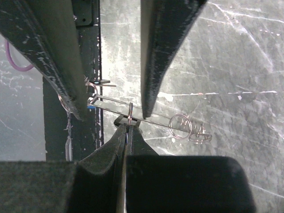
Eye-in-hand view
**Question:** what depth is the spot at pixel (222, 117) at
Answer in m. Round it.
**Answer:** I'd estimate 0.35 meters.

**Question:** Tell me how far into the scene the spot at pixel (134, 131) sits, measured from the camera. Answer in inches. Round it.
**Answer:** Maybe 5 inches.

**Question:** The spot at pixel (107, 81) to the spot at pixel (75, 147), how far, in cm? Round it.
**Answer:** roughly 14 centimeters

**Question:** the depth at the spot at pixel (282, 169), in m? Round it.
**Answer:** It's about 0.35 meters away.

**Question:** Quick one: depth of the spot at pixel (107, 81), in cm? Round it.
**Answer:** It's about 37 centimeters away.

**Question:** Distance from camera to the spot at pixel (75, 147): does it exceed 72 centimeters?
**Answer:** no

